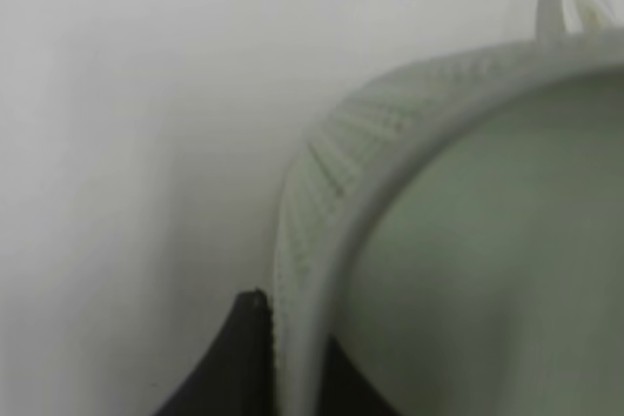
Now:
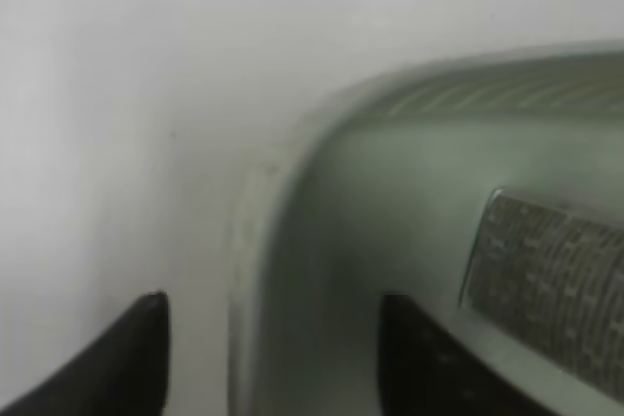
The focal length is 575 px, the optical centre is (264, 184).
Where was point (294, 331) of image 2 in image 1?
out of view
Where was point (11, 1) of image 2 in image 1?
out of view
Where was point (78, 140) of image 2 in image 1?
out of view
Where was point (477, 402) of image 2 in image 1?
on the gripper
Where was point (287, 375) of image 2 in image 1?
out of view
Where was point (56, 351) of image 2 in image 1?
out of view
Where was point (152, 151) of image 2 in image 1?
out of view
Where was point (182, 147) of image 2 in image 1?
out of view
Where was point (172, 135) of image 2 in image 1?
out of view
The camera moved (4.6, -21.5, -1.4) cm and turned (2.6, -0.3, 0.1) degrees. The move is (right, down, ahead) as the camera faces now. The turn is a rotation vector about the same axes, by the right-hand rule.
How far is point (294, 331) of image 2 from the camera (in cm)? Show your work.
Same point in image 1: out of view, so can't triangulate
Depth by eye ≈ 18.0 cm
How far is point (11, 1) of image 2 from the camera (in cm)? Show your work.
Same point in image 1: out of view, so can't triangulate
Depth by eye ≈ 15.8 cm
